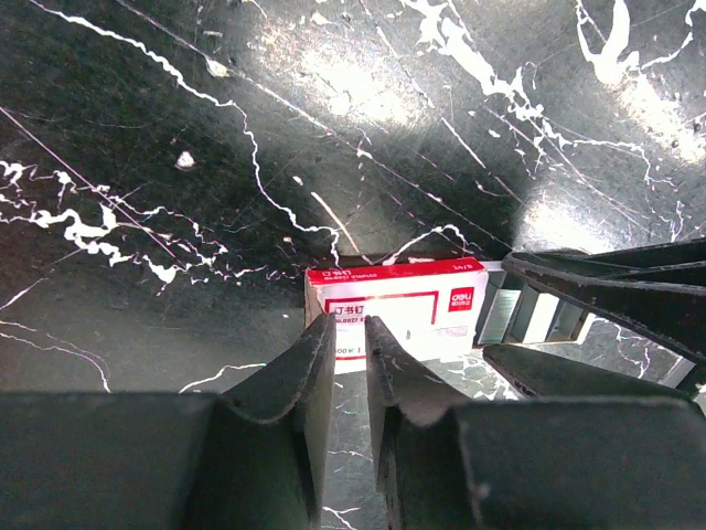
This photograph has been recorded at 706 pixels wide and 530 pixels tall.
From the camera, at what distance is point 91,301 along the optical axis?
13.4 cm

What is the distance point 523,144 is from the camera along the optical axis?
0.16 m

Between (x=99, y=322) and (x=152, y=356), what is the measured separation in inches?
0.82

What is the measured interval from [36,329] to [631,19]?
0.22 m

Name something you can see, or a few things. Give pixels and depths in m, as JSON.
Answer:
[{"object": "staple box", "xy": [403, 293], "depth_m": 0.154}]

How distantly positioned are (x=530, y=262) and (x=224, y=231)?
11.0 cm

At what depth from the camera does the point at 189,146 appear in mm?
123

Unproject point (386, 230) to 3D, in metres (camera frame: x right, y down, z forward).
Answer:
(0.011, -0.014, 0.155)

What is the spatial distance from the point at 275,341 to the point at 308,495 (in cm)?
9.7

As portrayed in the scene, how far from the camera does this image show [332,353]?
12.6cm

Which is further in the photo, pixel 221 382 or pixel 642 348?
pixel 642 348

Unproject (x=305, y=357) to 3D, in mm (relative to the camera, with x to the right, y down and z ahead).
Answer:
(-12, 21, 102)

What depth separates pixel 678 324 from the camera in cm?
10.9

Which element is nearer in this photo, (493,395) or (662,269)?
(662,269)

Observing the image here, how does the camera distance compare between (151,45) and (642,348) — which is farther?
(642,348)

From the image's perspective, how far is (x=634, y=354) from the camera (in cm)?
23.8

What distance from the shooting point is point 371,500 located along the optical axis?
22.3 centimetres

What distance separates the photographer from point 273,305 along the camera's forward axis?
0.506ft
